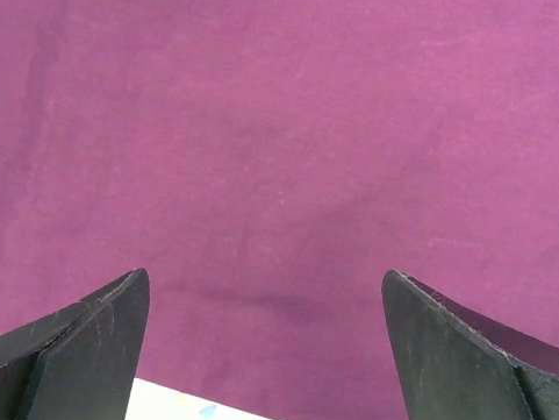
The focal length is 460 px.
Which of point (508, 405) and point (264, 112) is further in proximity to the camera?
point (264, 112)

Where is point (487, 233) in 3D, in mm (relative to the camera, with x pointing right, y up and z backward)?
(103, -12, -229)

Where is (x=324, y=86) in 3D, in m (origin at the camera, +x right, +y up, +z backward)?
(0.023, 0.063, -0.236)

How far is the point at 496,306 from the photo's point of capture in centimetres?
22.8

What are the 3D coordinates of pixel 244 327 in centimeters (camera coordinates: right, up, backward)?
(-1.9, -6.3, -24.3)

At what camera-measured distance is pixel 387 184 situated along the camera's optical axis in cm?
23.4

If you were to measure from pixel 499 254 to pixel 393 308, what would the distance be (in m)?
0.12

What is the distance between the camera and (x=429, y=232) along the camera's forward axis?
23.2 cm

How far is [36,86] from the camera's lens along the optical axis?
254 millimetres

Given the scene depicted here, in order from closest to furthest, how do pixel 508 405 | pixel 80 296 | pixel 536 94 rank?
1. pixel 508 405
2. pixel 536 94
3. pixel 80 296

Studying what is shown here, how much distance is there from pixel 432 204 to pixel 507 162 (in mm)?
41

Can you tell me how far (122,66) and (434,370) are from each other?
0.721 ft

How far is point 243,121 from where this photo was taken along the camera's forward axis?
241 millimetres

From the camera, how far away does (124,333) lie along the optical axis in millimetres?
121

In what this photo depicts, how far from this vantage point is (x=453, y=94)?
0.752ft

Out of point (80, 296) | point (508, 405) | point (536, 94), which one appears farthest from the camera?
point (80, 296)

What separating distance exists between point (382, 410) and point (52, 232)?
205mm

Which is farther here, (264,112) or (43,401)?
(264,112)

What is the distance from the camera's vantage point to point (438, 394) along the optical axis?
3.96 inches

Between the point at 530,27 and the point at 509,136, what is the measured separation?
2.09 inches

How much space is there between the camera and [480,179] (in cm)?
22.9

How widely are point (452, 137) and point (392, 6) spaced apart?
72 millimetres
